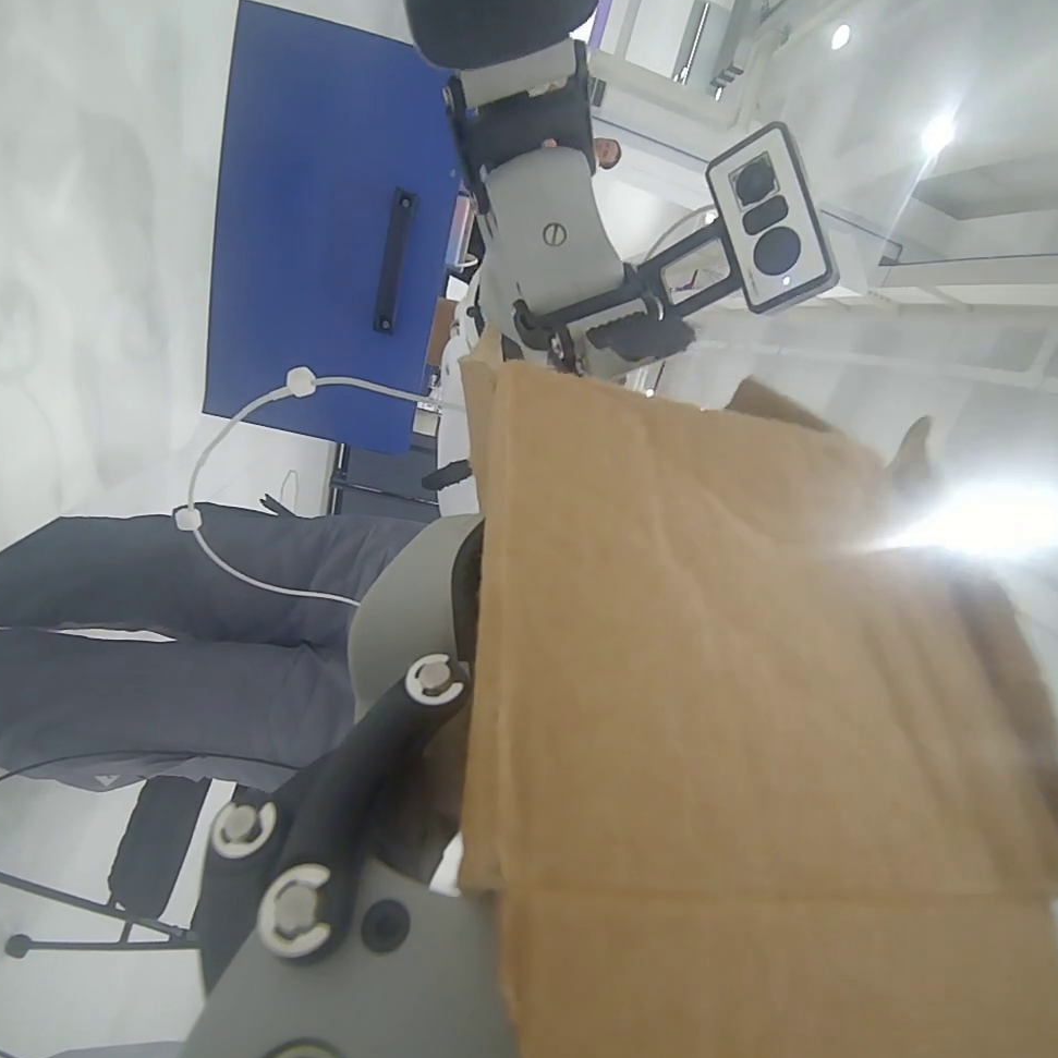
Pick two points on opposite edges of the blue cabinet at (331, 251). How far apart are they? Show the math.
Real size ≈ 32.9 cm
Edges: (320, 374), (353, 28)
Apparent size = sqrt((353 - 320)^2 + (374 - 28)^2) = 348 px
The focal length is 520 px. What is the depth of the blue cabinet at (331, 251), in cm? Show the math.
Depth = focal length * real size / apparent size = 520 * 32.9 / 348 = 49.2 cm
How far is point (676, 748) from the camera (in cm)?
6.5
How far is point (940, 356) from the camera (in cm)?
493.0
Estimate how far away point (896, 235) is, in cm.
514.0
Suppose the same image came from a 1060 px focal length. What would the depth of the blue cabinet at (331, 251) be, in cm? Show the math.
Depth = focal length * real size / apparent size = 1060 * 32.9 / 348 = 100.2 cm
